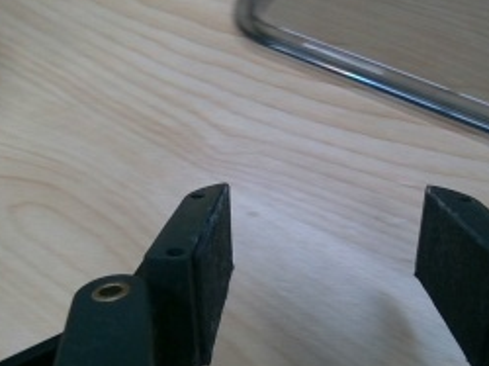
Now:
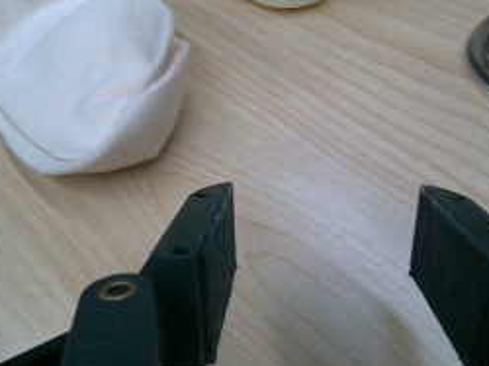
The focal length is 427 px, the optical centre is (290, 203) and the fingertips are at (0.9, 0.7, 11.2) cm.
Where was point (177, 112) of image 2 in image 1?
out of view
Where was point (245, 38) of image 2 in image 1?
[37, 17]
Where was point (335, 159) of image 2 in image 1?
[105, 115]
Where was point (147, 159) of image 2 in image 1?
out of view
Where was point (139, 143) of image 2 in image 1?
out of view
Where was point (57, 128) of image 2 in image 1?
out of view
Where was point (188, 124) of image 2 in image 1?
out of view
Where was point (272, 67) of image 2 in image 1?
[59, 41]
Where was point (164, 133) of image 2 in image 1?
out of view
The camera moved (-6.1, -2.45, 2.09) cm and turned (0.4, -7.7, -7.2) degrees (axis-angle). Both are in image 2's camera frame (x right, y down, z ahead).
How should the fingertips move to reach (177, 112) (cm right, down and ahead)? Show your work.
Match in image 1: out of view, so can't triangulate
Depth ~ 15.3 cm
Right of the camera = (x - centre x) * depth / focal length = (177 - 290) * 15.3 / 427 = -4.0 cm
Down from the camera = (y - centre y) * depth / focal length = (112 - 203) * 15.3 / 427 = -3.3 cm
Offset = (right, down, depth) - fingertips = (-4.0, -3.3, 15.3) - (0.9, 0.7, 11.2) = (-4.9, -4.0, 4.1) cm
If I closed now, would that point be between the fingertips? no
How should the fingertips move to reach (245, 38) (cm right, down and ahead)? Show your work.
Match in image 1: (37, 17)
Lens distortion: small
Without the rotation = (37, 17) rotated by (-0.4, 7.7, 7.2) degrees = (132, 7)
Disparity in x = 132 - 245 = -113 px
Pixels from centre = 132 - 290 = -158 px
Depth = (focal length * move right - pixels from centre * move ahead) / disparity = (427 * (-6.1) - (-158) * 2.09) / (-113) = (-2604.7 - (-330.22)) / (-113) = -2274.48 / (-113) = 20.1 cm
Right of the camera = (x - centre x) * depth / focal length = (245 - 290) * 20.1 / 427 = -2.1 cm
Down from the camera = (y - centre y) * depth / focal length = (38 - 203) * 20.1 / 427 = -7.8 cm
Offset = (right, down, depth) - fingertips = (-2.1, -7.8, 20.1) - (0.9, 0.7, 11.2) = (-3.0, -8.5, 8.9) cm
If I closed now, would that point be between the fingertips? no
